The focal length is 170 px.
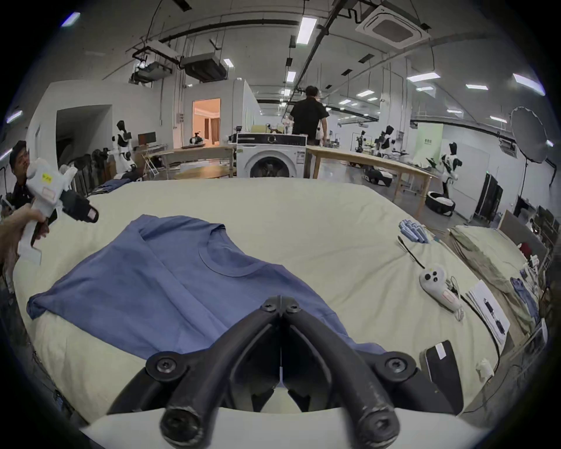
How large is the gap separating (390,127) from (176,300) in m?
4.673

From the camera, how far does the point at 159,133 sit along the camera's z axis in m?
4.276

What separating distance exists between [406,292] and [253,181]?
837 mm

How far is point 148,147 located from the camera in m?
3.656

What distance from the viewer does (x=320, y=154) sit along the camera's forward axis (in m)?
1.327

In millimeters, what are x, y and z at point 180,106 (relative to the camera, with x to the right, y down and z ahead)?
(-3626, -4306, 4318)

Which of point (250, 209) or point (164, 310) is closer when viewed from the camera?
point (164, 310)

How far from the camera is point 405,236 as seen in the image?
467 mm

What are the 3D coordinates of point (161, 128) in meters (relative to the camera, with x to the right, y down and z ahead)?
(-4.185, -3.373, 4.202)

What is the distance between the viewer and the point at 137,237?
0.327 metres

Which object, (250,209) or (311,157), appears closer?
(250,209)

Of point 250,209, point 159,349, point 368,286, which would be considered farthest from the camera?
point 250,209

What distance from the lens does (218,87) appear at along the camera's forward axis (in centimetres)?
439.4

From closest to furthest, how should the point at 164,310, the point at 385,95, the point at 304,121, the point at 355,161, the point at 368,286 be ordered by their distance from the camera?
the point at 164,310 → the point at 368,286 → the point at 355,161 → the point at 304,121 → the point at 385,95

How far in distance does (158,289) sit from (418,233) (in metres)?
0.748

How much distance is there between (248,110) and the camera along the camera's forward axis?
5.800 m

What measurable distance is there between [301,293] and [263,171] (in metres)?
1.297

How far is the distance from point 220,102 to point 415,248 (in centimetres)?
672.4

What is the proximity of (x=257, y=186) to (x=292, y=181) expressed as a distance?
0.226 m

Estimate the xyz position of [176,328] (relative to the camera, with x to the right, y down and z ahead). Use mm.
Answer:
(-149, 150, 178)

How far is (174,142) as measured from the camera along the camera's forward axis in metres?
4.653

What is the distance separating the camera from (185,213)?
501 millimetres

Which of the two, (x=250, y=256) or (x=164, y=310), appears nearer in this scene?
(x=164, y=310)
